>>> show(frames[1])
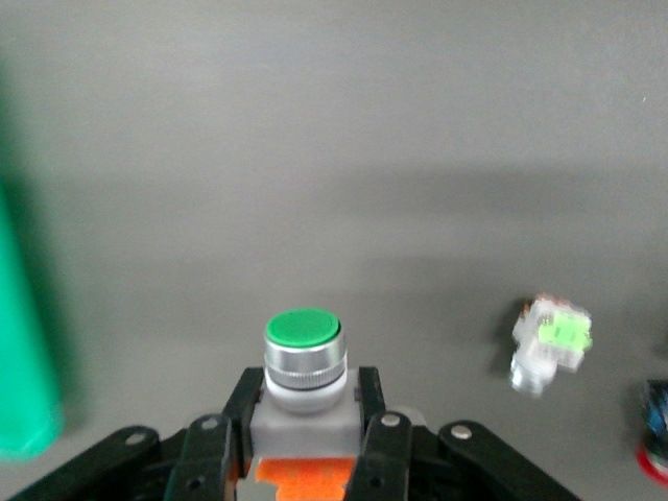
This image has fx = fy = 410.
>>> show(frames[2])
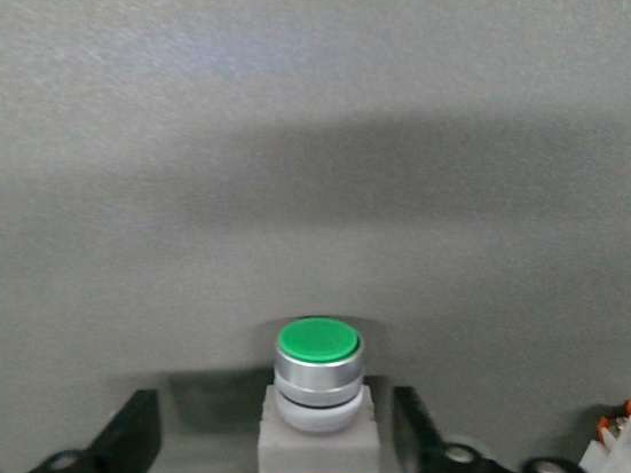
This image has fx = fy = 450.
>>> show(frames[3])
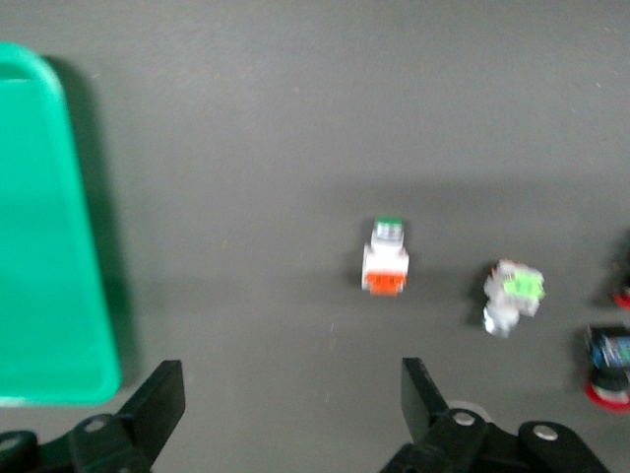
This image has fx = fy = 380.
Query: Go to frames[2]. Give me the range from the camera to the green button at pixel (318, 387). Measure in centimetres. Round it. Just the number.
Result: 13
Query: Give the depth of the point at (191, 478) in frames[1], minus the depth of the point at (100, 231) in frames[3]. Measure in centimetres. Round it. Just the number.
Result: -27
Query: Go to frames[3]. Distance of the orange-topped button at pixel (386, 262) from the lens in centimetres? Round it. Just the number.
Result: 33
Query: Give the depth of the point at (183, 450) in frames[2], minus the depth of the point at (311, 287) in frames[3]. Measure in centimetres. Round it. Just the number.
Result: -20
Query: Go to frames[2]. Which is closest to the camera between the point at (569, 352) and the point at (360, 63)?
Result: point at (360, 63)
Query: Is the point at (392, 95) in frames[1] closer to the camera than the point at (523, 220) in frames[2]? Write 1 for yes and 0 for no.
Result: 0
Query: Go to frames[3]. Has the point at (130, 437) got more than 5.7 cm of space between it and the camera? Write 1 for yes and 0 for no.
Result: 1
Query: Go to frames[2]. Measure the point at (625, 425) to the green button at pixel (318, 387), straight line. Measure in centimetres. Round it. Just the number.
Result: 11
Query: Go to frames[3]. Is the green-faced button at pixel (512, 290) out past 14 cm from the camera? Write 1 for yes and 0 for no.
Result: 1
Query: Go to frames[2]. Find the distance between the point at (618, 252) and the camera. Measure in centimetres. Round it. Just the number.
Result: 14
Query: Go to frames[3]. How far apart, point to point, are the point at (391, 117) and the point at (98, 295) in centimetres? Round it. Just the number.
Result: 30
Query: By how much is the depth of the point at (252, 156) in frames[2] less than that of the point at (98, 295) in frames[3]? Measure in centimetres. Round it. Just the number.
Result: 21
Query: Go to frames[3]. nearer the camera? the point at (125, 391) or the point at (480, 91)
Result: point at (480, 91)
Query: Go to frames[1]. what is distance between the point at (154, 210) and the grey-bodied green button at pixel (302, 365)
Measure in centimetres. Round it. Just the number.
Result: 21
